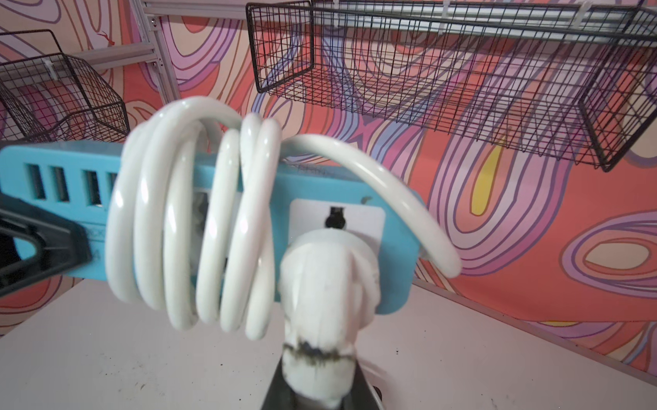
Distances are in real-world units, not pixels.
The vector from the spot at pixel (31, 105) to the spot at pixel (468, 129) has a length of 0.76 m.
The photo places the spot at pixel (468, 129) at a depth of 0.43 m.
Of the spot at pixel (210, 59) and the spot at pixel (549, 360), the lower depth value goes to the spot at pixel (549, 360).
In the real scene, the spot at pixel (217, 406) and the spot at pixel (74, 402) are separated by 0.23 m, point to point.
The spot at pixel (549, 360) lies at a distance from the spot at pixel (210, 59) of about 0.87 m.
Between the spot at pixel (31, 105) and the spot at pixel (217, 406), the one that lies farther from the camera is the spot at pixel (31, 105).
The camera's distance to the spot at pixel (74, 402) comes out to 0.37 m.
